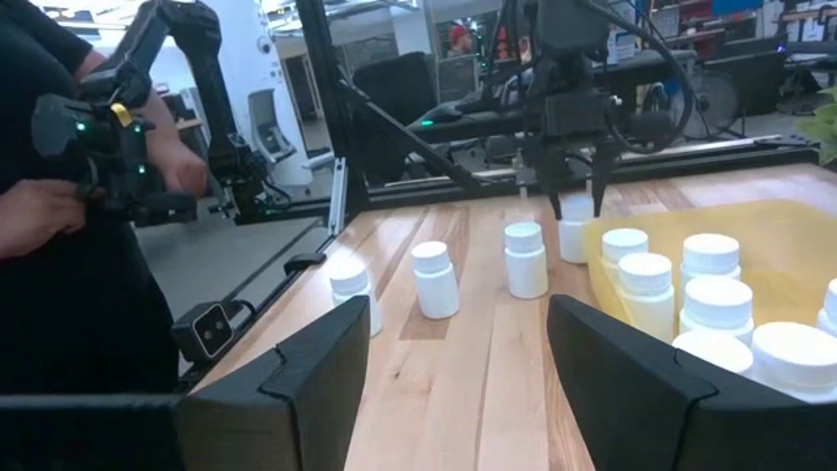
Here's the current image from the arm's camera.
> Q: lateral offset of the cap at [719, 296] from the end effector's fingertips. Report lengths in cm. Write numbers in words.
right: eighteen centimetres
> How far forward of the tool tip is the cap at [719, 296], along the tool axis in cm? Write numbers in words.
fourteen centimetres
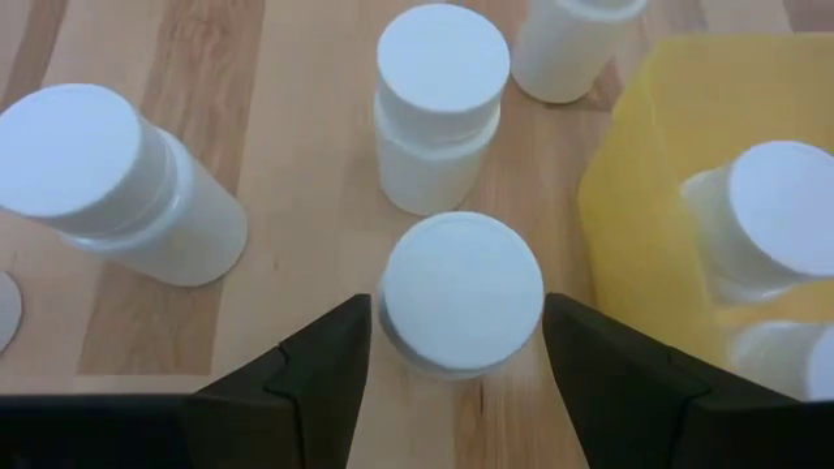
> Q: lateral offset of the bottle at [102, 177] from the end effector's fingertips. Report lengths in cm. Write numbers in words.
left: eight centimetres
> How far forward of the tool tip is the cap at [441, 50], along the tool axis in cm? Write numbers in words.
three centimetres
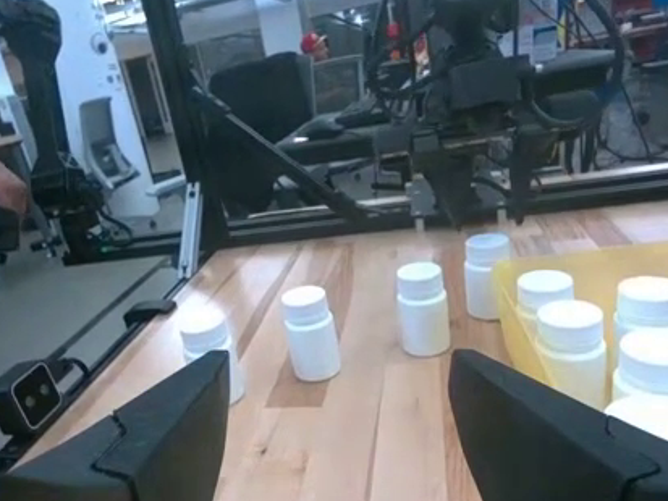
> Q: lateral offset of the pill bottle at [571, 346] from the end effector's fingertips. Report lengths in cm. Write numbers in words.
right: sixteen centimetres
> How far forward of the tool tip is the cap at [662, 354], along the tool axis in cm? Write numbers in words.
fourteen centimetres
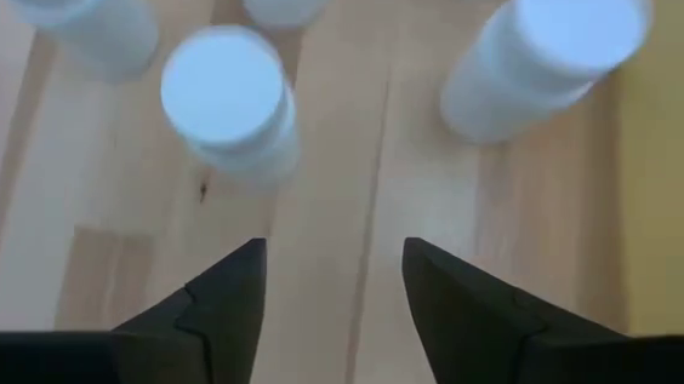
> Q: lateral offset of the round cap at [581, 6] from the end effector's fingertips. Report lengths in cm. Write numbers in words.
right: seven centimetres
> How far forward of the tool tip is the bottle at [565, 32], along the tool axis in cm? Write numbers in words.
two centimetres
